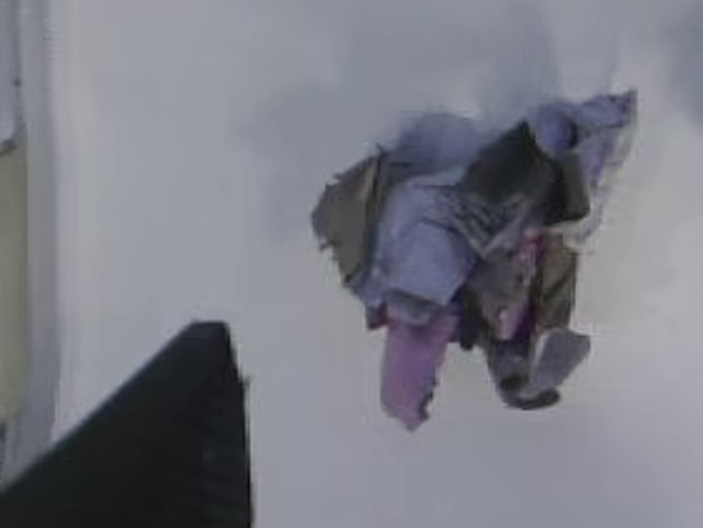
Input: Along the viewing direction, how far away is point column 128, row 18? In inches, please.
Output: 6.7 inches
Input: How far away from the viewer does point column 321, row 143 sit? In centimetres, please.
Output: 17.2 centimetres
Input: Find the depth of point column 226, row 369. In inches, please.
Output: 4.5 inches
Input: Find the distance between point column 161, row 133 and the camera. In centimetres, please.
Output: 17.5 centimetres
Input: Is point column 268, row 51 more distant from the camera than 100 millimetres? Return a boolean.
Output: true
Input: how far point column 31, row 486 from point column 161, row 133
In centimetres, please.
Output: 8.7 centimetres
